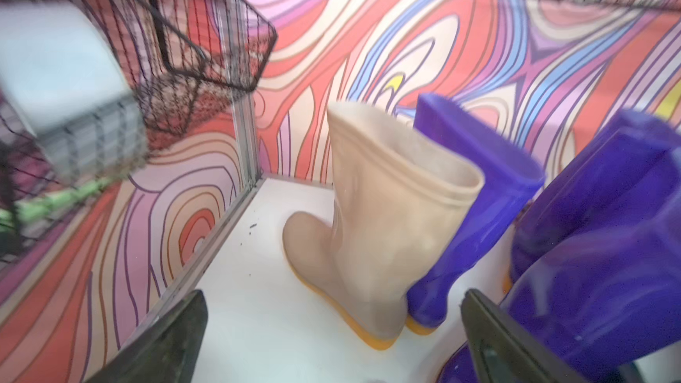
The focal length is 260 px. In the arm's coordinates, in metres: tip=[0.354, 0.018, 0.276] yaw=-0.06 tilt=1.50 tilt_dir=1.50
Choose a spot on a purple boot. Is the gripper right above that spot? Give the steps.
Purple boot: at (515, 175)
Spot straight below the gripper: below the picture
Gap right in the picture ≈ 0.134 m
Gap up in the picture ≈ 0.101 m
Picture right, in the arm's axes = (cos(yaw), sin(yaw)) = (cos(-0.06), sin(-0.06)) = (0.998, -0.060)
Picture up, in the arm's axes = (-sin(yaw), cos(yaw)) = (0.060, 0.998)
Move = gap right * picture right + gap up * picture up = 0.134 * (0.998, -0.060) + 0.101 * (0.060, 0.998) = (0.140, 0.093) m
New position = tip + move = (0.354, 0.018) + (0.140, 0.093) = (0.494, 0.111) m
Length of the move = sqrt(0.140^2 + 0.093^2) = 0.168 m
Lined up (within 0.02 m)? 0.168 >= 0.02, so no
